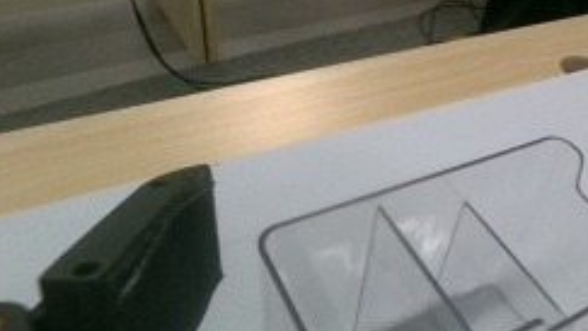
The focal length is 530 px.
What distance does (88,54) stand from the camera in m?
1.52

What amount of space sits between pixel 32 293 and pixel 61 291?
0.711ft

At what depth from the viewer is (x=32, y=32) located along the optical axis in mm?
1465

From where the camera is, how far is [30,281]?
0.861 ft

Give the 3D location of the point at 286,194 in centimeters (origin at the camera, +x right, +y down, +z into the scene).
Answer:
(-0.3, 1.7, 30.5)

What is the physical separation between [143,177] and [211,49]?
4.094 ft

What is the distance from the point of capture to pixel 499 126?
1.169 ft

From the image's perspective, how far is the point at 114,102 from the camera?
1475mm

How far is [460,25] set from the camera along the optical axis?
1867 millimetres

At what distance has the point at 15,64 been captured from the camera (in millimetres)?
1460

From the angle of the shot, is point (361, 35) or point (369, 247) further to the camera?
point (361, 35)

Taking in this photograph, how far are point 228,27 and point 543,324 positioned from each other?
1.59 metres

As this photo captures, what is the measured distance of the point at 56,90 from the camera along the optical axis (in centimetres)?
149.1

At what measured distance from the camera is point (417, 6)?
6.270 ft

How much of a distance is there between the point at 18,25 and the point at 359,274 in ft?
4.96

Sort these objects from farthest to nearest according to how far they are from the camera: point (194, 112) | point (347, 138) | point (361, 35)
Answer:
point (361, 35), point (194, 112), point (347, 138)

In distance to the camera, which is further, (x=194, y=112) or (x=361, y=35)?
(x=361, y=35)

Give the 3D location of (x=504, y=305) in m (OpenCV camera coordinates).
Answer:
(0.077, 0.052, 0.184)

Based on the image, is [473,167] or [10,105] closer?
[473,167]

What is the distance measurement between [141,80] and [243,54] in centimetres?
31.1

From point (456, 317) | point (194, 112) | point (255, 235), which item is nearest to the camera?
point (456, 317)

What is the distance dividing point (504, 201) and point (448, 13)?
6.175 feet

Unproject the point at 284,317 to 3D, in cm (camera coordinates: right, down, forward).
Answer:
(-0.2, 4.2, 14.6)
